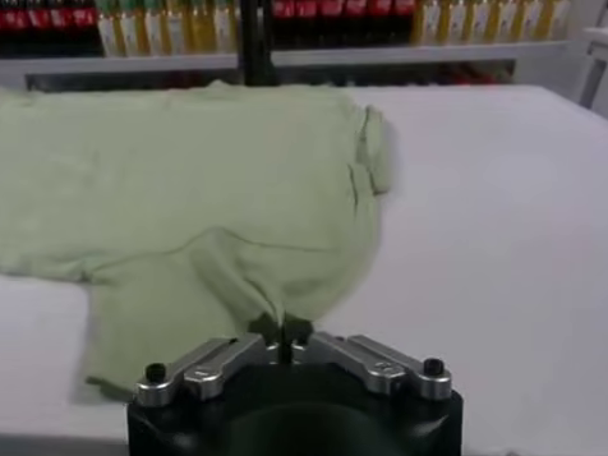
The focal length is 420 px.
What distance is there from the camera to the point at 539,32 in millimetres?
1320

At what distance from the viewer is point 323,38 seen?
1300mm

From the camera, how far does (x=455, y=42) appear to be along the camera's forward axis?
1313 millimetres

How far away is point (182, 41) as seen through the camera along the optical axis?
128.1cm

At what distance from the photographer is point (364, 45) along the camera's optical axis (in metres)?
1.297

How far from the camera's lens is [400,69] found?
1335 mm

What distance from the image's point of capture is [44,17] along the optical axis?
4.064ft

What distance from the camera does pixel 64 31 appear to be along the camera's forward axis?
4.132 ft

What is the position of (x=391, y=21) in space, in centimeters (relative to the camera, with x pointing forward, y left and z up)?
(129.8, -25.9, 61.9)

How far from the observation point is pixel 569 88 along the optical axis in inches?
53.18

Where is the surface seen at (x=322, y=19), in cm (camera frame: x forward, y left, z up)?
(127.8, -5.2, 62.0)

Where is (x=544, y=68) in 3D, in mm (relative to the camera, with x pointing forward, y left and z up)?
(1338, -722, 481)
